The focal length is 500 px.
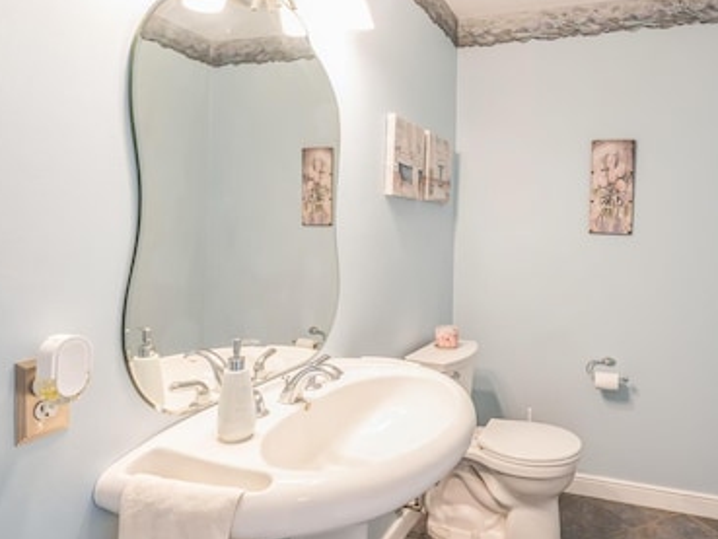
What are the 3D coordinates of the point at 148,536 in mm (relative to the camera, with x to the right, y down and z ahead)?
(-315, 419, 898)

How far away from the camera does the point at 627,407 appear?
217cm

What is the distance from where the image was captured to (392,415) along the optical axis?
1.39 meters

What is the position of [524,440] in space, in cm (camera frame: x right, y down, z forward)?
(68, 69, 195)

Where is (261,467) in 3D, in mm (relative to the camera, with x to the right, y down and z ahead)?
(-149, 334, 916)

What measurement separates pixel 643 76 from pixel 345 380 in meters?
1.89

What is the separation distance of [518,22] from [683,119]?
91 centimetres

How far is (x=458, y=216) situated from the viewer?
2.50 metres

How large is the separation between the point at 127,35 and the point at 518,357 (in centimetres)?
206

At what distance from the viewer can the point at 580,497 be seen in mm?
2282

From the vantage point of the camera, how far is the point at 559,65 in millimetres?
2208

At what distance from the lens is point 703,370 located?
6.57 feet

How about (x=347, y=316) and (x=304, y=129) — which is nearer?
(x=304, y=129)

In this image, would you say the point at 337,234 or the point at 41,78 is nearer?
the point at 41,78

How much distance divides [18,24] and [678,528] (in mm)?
2653

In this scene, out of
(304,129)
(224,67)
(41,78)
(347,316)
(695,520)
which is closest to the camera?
(41,78)

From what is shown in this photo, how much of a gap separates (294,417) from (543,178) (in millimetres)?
1694

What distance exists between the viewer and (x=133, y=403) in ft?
3.46

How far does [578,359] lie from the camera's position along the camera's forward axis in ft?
7.41

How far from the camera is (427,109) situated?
2157mm

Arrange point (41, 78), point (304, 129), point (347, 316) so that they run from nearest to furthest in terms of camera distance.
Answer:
1. point (41, 78)
2. point (304, 129)
3. point (347, 316)

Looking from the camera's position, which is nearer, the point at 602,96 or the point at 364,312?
the point at 364,312

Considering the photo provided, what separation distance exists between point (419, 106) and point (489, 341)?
3.94ft
